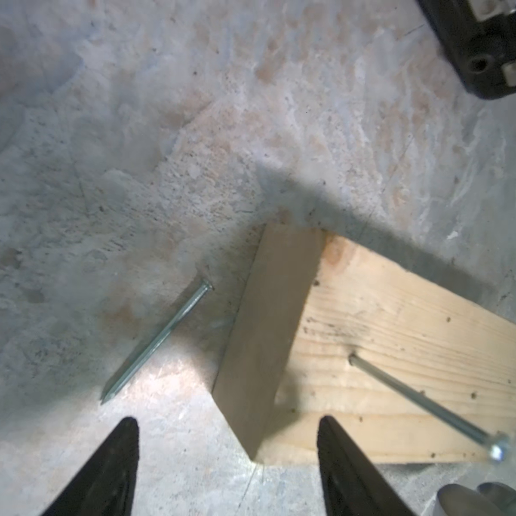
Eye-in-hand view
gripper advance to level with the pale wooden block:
0.021 m
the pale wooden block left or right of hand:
right
